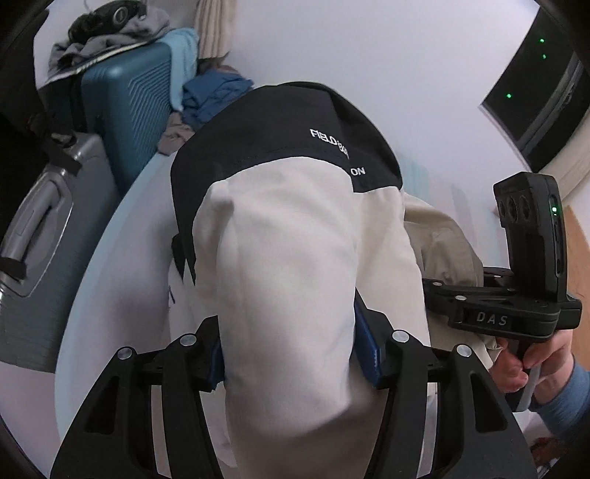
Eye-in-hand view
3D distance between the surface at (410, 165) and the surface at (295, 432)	98 centimeters.
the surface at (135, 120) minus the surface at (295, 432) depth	26 centimeters.
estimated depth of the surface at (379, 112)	71 centimeters.
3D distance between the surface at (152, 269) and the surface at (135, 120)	30 centimeters.
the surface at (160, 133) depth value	45 centimeters.
